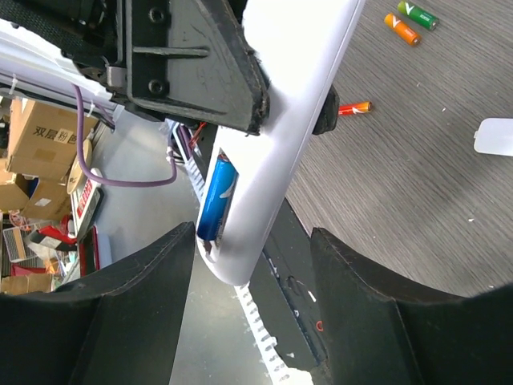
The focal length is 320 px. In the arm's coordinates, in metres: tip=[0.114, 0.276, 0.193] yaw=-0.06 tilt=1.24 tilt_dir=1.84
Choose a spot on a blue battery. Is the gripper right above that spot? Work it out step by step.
Blue battery: at (220, 192)
Spot straight below the gripper: (251, 230)
Error right in the image ≈ 0.003 m
Error up in the image ≈ 0.014 m
Image right, in the arm's axes = (cos(yaw), sin(yaw)) = (cos(-0.06), sin(-0.06)) = (0.998, -0.060)
Image up, in the arm's axes = (-sin(yaw), cos(yaw)) = (0.060, 0.998)
Move = error right × image right + error up × image up = 0.003 × (0.998, -0.060) + 0.014 × (0.060, 0.998) = (0.004, 0.014) m
New position = tip + move = (0.114, 0.276) + (0.004, 0.014) = (0.118, 0.290) m
Distance to move = √(0.004² + 0.014²) = 0.015 m
Lined up (within 0.02 m)? 0.015 < 0.02, so yes
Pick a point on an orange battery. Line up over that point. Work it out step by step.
Orange battery: at (410, 36)
Spot straight below the gripper: (251, 230)
Error right in the image ≈ 0.041 m
Error up in the image ≈ 0.186 m
Image right, in the arm's axes = (cos(yaw), sin(yaw)) = (cos(-0.06), sin(-0.06)) = (0.998, -0.060)
Image up, in the arm's axes = (-sin(yaw), cos(yaw)) = (0.060, 0.998)
Move = error right × image right + error up × image up = 0.041 × (0.998, -0.060) + 0.186 × (0.060, 0.998) = (0.052, 0.183) m
New position = tip + move = (0.114, 0.276) + (0.052, 0.183) = (0.166, 0.459) m
Distance to move = √(0.052² + 0.183²) = 0.190 m
Already lined up (within 0.02 m)? 0.190 ≥ 0.02, so no
